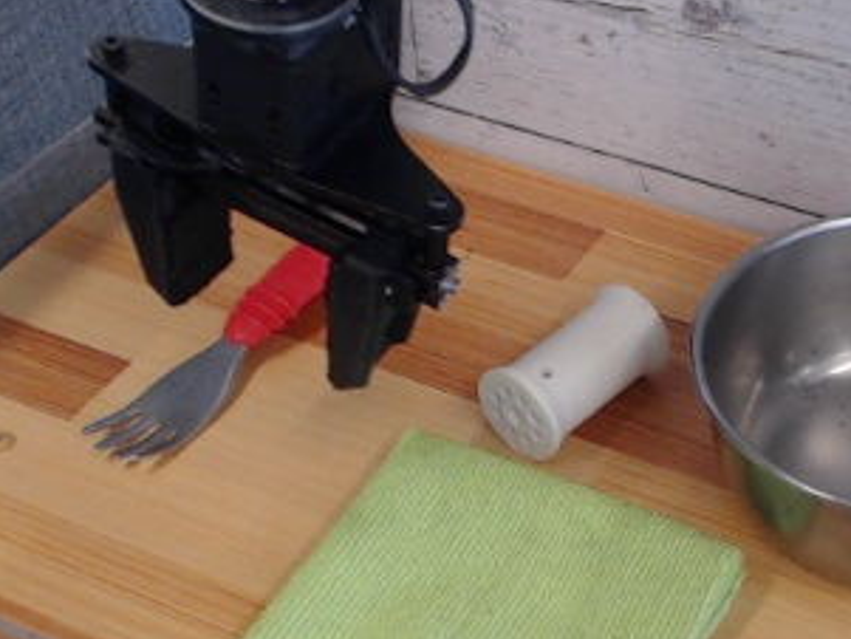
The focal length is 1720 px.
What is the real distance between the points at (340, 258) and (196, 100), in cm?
5.1
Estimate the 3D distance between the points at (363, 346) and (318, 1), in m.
0.092
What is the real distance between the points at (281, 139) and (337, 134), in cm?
1.9
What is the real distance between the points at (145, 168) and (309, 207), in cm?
4.1
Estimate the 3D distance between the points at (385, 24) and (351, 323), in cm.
7.3
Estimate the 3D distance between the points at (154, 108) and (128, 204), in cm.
3.2
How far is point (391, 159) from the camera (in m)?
0.411
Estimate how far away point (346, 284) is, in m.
0.416
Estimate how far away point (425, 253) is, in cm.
41.4
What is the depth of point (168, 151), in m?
0.426
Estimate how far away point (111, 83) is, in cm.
42.3
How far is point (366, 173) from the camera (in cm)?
40.7
